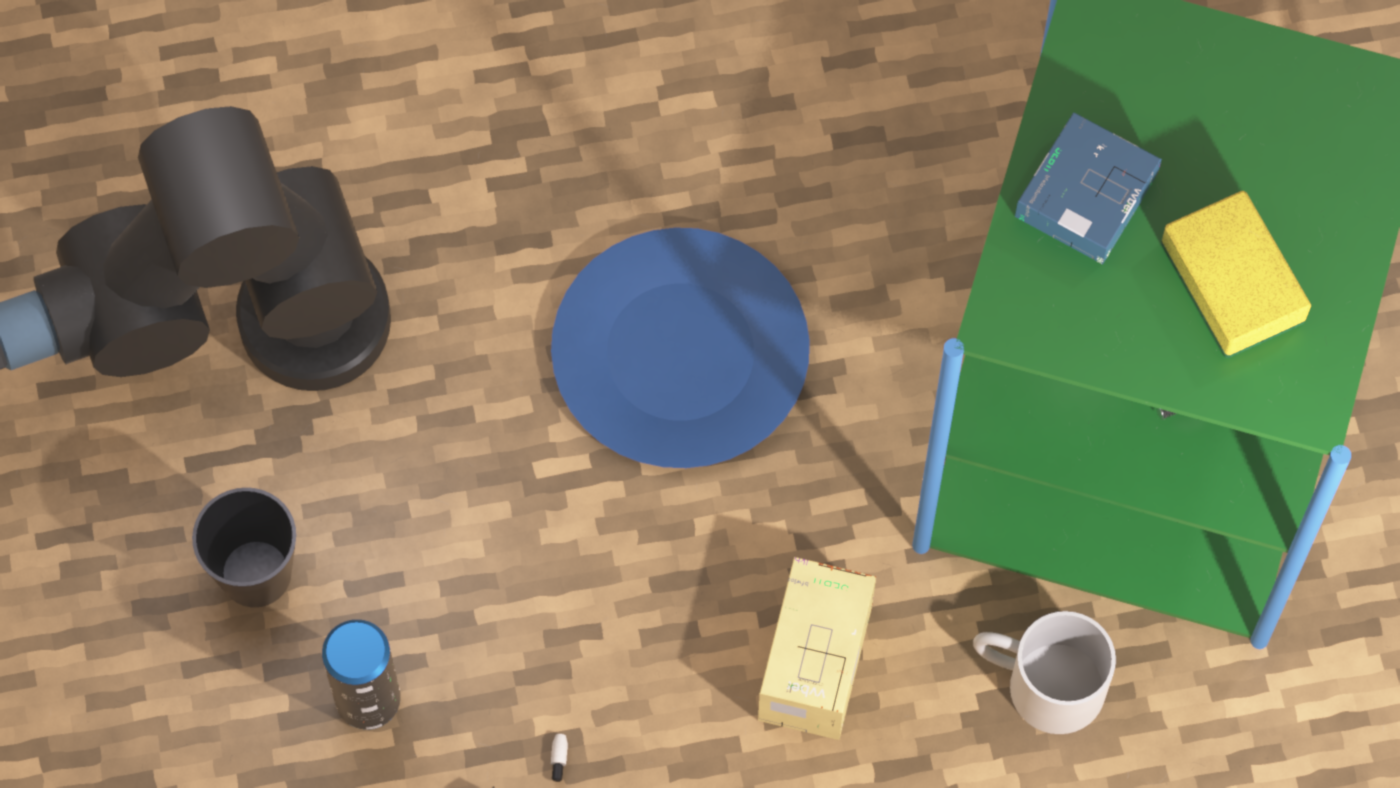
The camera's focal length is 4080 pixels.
I wonder if the sponge near [1235, 274] is further away from the camera than the plate near [680, 347].
no

Give an estimate of the distance between the can near [361, 674] and the spot at [558, 586]. Use cm. Digits only.
23

How long would a straight line from the spot at [1193, 204] to the box near [1088, 188] be in cm? Digits only.
8

Checking: how far is the spot at [260, 354] from my camera right now in cm? Digits only.
336

